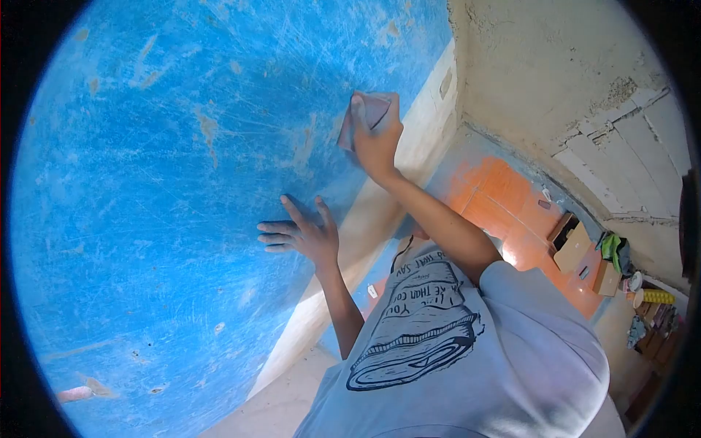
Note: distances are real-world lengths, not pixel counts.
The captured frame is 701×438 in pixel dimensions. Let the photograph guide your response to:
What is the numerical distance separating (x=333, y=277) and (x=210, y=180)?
28.8cm

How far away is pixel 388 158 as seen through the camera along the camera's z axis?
34.1 cm

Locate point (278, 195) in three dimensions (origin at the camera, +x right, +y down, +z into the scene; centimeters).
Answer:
(-11.5, -4.7, 32.4)

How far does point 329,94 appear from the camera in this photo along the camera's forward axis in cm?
27.6

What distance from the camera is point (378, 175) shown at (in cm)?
34.1

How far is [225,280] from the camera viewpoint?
0.32 metres

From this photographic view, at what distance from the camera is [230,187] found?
236 mm

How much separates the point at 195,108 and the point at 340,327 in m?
0.44

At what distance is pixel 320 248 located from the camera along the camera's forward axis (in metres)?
0.42

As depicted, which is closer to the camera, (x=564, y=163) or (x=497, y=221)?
(x=564, y=163)

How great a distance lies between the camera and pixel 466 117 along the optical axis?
118.2 centimetres

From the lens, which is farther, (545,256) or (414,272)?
(545,256)

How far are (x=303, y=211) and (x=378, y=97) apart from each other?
0.24 m

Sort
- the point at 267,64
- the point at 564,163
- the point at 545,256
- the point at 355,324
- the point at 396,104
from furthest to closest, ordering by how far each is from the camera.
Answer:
the point at 545,256
the point at 564,163
the point at 355,324
the point at 396,104
the point at 267,64

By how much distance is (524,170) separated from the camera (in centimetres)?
113.9

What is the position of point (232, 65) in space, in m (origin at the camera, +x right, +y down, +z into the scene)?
(-0.110, -0.145, 0.141)

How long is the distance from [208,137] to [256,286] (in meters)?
0.33

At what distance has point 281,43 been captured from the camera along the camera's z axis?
0.531ft

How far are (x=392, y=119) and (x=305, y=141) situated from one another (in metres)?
0.13

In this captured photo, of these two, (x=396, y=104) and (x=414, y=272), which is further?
(x=414, y=272)

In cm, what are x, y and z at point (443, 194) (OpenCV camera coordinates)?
(58.5, -21.2, 140.0)

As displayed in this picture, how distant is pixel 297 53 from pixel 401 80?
0.29 meters

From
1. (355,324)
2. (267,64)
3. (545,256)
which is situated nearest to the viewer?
(267,64)
